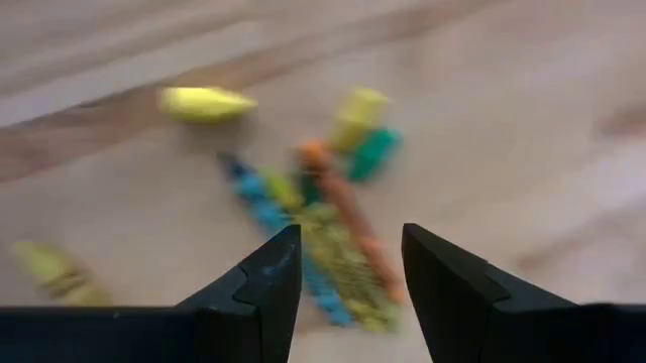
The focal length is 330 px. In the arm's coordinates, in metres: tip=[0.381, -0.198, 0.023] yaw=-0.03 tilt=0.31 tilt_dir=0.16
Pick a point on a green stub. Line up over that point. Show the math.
Green stub: at (372, 152)
Going straight down, the gripper lands at: (329, 212)
Gap right in the picture ≈ 0.017 m
Gap up in the picture ≈ 0.025 m
Picture right, in the arm's axes = (cos(yaw), sin(yaw)) = (cos(-0.03), sin(-0.03)) = (1.000, -0.030)
Picture up, in the arm's axes = (-sin(yaw), cos(yaw)) = (0.030, 1.000)
Move = gap right × picture right + gap up × picture up = 0.017 × (1.000, -0.030) + 0.025 × (0.030, 1.000) = (0.018, 0.024) m
Goal = tip + move = (0.381, -0.198) + (0.018, 0.024) = (0.399, -0.174) m
Distance to move = √(0.018² + 0.024²) = 0.030 m
Already lined up (within 0.02 m)? 0.030 ≥ 0.02, so no
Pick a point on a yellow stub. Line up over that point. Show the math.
Yellow stub: at (205, 103)
Going straight down, the gripper lands at: (329, 212)
Gap right in the picture ≈ -0.044 m
Gap up in the picture ≈ 0.044 m
Picture right, in the arm's axes = (cos(yaw), sin(yaw)) = (cos(-0.03), sin(-0.03)) = (1.000, -0.030)
Picture up, in the arm's axes = (-sin(yaw), cos(yaw)) = (0.030, 1.000)
Move = gap right × picture right + gap up × picture up = -0.044 × (1.000, -0.030) + 0.044 × (0.030, 1.000) = (-0.043, 0.045) m
Goal = tip + move = (0.381, -0.198) + (-0.043, 0.045) = (0.338, -0.153) m
Distance to move = √((-0.043)² + 0.045²) = 0.062 m
Already lined up (within 0.02 m)? 0.062 ≥ 0.02, so no
